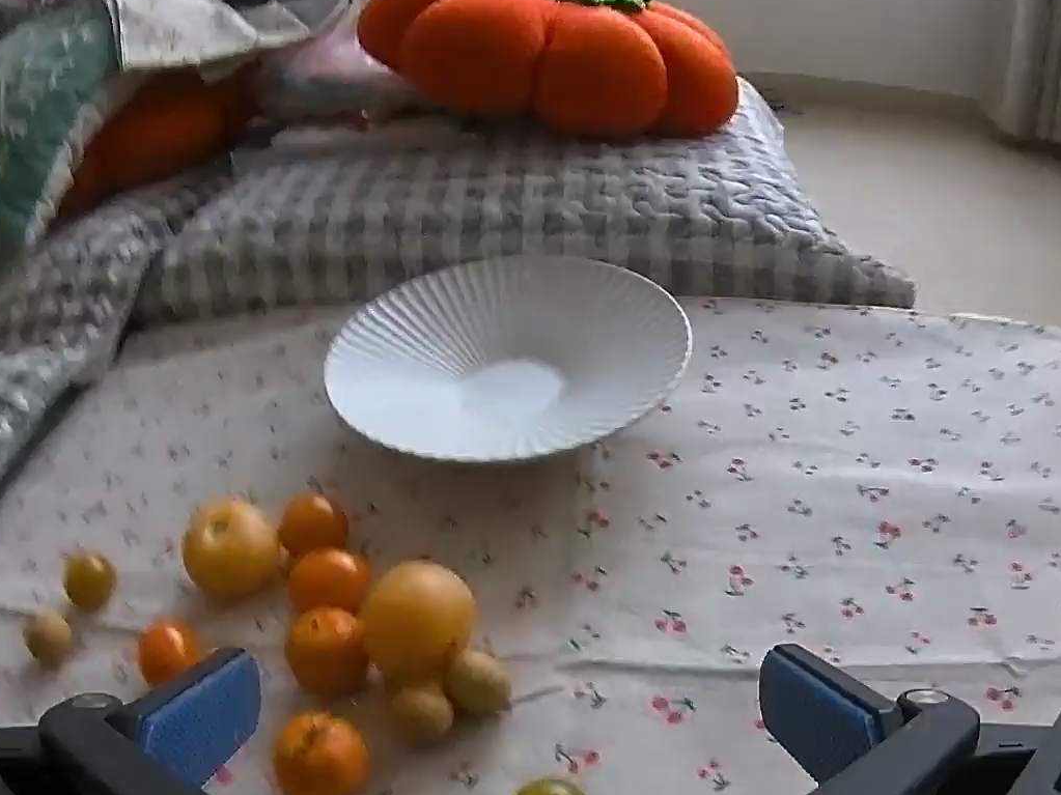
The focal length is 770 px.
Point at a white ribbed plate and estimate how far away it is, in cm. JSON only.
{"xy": [518, 356], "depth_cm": 49.0}
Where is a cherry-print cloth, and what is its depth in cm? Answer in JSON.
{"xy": [961, 505], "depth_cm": 36.6}
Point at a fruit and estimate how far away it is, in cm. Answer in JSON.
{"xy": [322, 763], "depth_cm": 27.2}
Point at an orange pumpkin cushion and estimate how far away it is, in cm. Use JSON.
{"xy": [576, 47], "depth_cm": 56.4}
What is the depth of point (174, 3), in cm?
65.7
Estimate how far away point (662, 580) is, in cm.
35.7
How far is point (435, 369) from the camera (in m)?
0.475
